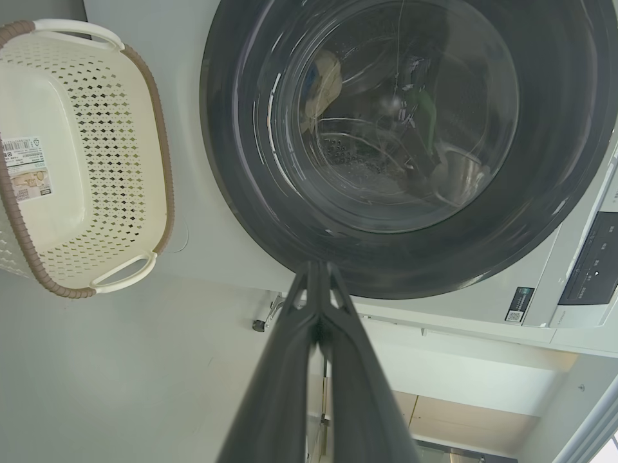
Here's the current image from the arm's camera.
Question: i need the depth for the surface at (264, 201)
Answer: The distance from the camera to the surface at (264, 201) comes out to 444 millimeters.

Question: What depth would a depth sensor at the camera report for the surface at (205, 241)?
Answer: Measured from the camera, the surface at (205, 241) is 528 millimeters away.

Question: The surface at (264, 201) and the surface at (61, 375): distance?
Answer: The vector from the surface at (264, 201) to the surface at (61, 375) has a length of 464 millimeters.

Question: Camera distance of the surface at (161, 258)?
Answer: In this image, the depth of the surface at (161, 258) is roughly 566 millimeters.

Question: So which is further, the surface at (212, 84) or the surface at (186, 175)?
Answer: Of the surface at (212, 84) and the surface at (186, 175), the one with the larger depth is the surface at (186, 175).

